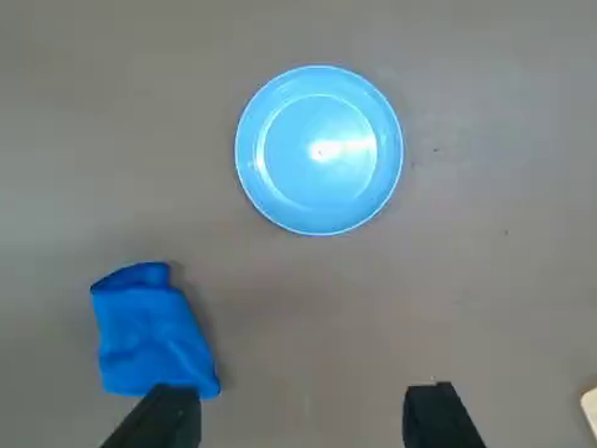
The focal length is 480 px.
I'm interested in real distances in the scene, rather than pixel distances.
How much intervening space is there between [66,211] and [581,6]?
672 mm

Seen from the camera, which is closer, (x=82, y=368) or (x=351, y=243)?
(x=351, y=243)

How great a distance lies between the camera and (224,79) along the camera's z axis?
0.589 meters

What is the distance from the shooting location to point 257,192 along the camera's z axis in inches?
22.95

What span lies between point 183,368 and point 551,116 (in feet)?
1.785

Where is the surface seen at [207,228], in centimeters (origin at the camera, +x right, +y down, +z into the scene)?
(-11.2, 0.6, 60.9)

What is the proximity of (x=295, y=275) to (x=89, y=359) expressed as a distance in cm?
29.4

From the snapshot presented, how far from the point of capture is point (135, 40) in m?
0.592

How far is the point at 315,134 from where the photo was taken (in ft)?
1.905

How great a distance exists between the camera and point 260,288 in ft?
2.010

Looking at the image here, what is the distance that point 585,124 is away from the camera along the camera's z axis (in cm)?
56.0

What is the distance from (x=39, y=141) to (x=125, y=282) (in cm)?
20.4

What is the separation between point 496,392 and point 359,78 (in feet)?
1.434

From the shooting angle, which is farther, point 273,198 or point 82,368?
point 82,368

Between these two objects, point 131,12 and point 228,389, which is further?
point 228,389

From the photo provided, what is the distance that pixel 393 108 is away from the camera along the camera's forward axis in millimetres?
577

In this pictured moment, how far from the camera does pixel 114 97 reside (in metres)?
0.601

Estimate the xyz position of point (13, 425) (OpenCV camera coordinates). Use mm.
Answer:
(-383, 272, 661)

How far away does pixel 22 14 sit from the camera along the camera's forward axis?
599 millimetres

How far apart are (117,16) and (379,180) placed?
366 millimetres

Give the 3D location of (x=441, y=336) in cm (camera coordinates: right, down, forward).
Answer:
(18.5, 14.5, 60.1)
